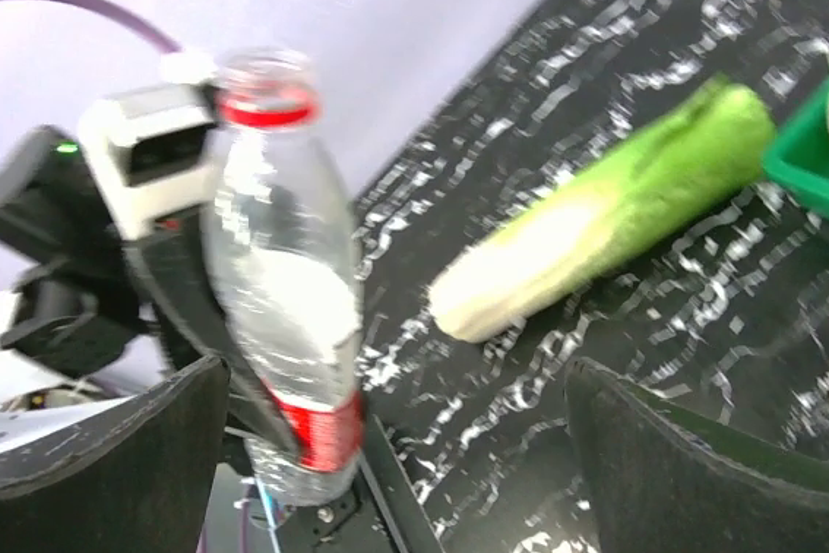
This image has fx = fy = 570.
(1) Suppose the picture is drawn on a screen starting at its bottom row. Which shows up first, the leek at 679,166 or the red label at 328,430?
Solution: The red label.
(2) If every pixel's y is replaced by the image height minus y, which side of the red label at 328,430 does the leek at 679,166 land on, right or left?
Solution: Right.
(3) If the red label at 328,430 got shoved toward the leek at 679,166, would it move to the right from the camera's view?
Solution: Yes.
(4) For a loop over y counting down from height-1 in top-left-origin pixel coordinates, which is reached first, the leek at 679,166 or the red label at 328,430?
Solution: The red label.
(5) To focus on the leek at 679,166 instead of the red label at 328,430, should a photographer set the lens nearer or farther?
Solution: Farther.
